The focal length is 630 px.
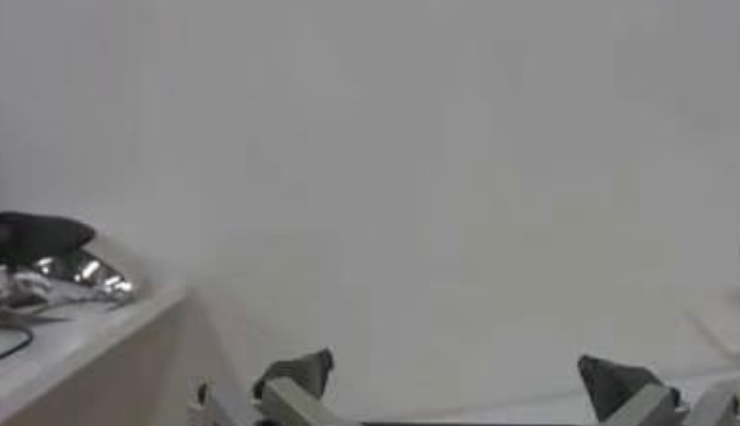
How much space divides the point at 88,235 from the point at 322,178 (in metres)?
0.25

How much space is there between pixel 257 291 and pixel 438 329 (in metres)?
0.21

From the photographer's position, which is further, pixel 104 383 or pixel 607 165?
pixel 104 383

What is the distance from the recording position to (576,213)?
0.67m

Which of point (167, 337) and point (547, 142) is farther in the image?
point (167, 337)

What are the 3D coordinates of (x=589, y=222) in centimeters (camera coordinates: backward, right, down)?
(-67.0, 24.1, 1.0)

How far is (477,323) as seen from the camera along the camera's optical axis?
70.0 centimetres

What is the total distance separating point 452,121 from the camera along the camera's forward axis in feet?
2.23

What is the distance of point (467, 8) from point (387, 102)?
131 mm

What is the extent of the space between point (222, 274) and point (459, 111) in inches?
12.77

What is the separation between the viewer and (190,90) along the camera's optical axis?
721 millimetres

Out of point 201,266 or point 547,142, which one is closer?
point 547,142

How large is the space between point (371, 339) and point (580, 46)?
39.4 cm

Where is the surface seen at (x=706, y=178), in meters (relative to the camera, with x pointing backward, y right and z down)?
(-0.649, 0.364, -0.037)

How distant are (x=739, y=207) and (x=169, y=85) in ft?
2.10

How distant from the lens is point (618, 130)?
0.66m

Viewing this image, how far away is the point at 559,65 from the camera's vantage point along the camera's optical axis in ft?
2.16

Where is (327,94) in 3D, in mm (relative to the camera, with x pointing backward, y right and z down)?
(-698, -44, -129)

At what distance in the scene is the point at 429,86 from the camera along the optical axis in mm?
681

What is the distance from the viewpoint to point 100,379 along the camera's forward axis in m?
0.77

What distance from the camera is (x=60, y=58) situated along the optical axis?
742mm
